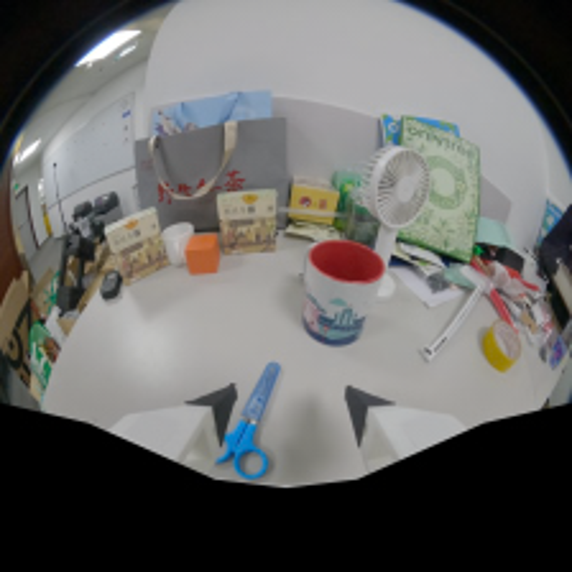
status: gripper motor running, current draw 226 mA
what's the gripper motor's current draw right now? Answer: 226 mA
does the spot at pixel (346, 384) sit further than 10 cm away from the lens
Write 1 for yes and 0 for no. Answer: 1
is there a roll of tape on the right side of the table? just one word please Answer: yes
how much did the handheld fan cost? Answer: i can't tell the fan's price from the photo.
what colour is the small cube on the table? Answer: orange
